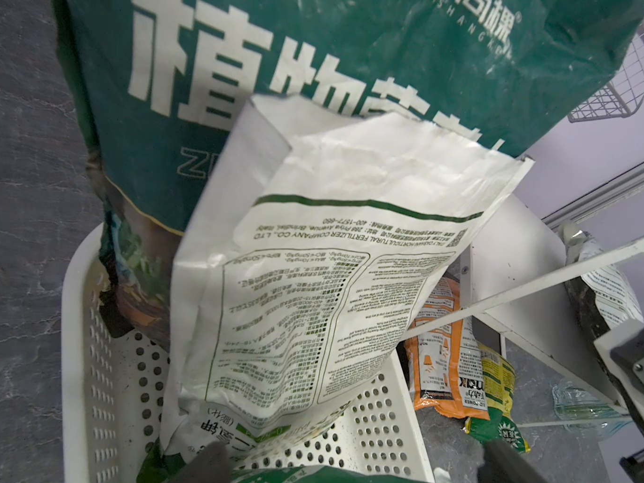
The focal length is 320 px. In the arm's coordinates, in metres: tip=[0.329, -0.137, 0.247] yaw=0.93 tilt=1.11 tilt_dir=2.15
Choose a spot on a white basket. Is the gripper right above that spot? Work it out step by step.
White basket: pixel (371, 441)
Going straight down, the gripper lands at: (193, 470)
Error right in the picture ≈ 0.160 m
Error up in the picture ≈ 0.025 m
Picture right, in the arm's axes = (cos(yaw), sin(yaw)) = (cos(0.93), sin(0.93)) = (0.598, 0.802)
Picture up, in the arm's axes = (-sin(yaw), cos(yaw)) = (-0.802, 0.598)
Move = error right × picture right + error up × picture up = 0.160 × (0.598, 0.802) + 0.025 × (-0.802, 0.598) = (0.076, 0.143) m
Goal = tip + move = (0.329, -0.137) + (0.076, 0.143) = (0.405, 0.006) m
Distance to move = √(0.076² + 0.143²) = 0.162 m
Lined up (within 0.02 m)? 0.162 ≥ 0.02, so no
